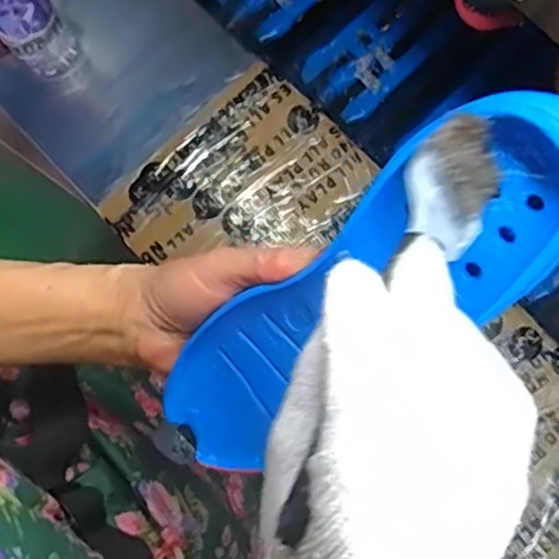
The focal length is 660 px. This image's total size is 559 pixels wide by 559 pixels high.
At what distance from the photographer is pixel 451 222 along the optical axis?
0.816 ft

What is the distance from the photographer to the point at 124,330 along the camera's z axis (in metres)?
0.350

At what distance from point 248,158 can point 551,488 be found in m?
0.443

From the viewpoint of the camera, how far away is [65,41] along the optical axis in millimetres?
693

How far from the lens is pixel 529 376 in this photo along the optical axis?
0.644m

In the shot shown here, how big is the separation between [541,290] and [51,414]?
1.676 feet

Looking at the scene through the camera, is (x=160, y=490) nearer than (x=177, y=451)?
No

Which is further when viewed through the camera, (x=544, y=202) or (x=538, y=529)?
(x=538, y=529)

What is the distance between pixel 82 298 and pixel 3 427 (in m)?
0.115

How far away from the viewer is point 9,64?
2.420 feet

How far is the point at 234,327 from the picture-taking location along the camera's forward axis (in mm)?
324

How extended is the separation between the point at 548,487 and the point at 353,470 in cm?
51.6

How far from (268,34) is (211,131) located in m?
0.144

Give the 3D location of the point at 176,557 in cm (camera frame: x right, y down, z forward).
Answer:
(-6.0, 16.2, 39.1)

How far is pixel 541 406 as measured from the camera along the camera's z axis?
2.105 ft

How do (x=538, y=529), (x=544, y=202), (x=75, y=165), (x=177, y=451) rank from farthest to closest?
(x=75, y=165) > (x=538, y=529) > (x=177, y=451) > (x=544, y=202)

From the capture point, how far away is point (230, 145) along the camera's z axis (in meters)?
0.688

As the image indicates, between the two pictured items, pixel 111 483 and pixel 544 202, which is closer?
pixel 544 202

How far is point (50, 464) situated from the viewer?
1.267 feet

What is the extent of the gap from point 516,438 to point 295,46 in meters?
0.632

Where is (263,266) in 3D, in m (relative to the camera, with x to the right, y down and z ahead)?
(-0.007, -0.006, 0.299)

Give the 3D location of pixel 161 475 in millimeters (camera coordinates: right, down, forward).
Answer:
(-76, 126, 433)

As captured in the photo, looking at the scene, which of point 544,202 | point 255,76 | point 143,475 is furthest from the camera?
point 255,76
